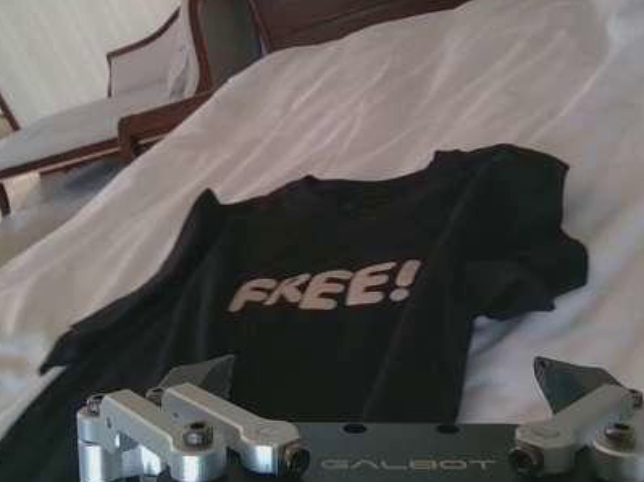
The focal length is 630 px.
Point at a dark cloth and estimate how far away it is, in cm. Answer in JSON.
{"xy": [342, 290], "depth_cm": 52.7}
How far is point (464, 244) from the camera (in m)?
0.491
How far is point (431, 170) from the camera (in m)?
0.669
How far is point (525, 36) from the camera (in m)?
1.058
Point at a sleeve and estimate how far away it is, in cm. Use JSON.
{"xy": [522, 260], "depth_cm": 46.8}
